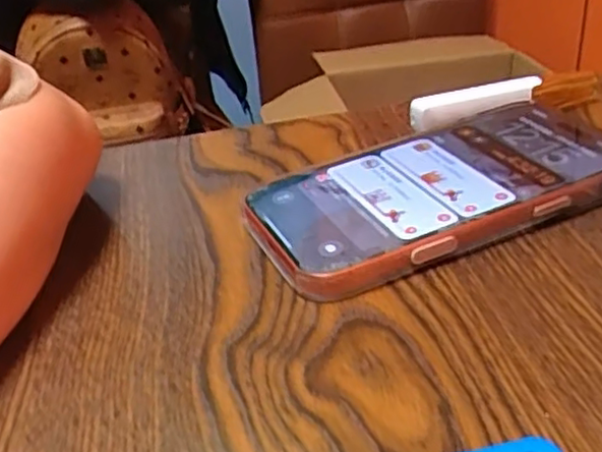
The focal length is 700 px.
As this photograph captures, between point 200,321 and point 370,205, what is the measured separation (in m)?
0.084

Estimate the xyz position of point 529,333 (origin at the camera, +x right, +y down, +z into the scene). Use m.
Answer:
(0.076, 0.036, 0.232)

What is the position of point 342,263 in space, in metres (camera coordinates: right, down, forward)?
(0.015, 0.014, 0.255)

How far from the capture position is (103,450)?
0.674ft

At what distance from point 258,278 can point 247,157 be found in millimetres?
106

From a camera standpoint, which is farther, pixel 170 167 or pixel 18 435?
pixel 170 167

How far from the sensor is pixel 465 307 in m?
0.244

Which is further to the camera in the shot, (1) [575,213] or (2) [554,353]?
(1) [575,213]

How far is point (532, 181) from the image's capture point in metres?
0.289

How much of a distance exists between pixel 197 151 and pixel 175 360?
161 millimetres

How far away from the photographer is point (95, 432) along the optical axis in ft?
0.695

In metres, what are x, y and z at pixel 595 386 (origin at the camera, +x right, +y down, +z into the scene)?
(0.089, 0.049, 0.209)

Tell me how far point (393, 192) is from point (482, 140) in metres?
0.062

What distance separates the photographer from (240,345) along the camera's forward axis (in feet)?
0.778

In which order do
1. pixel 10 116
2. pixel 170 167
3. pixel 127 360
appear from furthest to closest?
pixel 170 167, pixel 10 116, pixel 127 360

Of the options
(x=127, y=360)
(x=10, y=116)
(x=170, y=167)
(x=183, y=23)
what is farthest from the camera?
(x=183, y=23)

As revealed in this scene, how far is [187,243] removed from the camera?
29.8 centimetres

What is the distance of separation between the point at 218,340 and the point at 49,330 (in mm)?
63

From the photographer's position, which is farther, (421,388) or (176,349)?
(176,349)

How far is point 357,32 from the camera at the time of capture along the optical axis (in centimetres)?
120.1

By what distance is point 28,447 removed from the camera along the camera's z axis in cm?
20.9

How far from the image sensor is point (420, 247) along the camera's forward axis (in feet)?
0.849

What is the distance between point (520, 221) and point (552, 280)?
32 millimetres
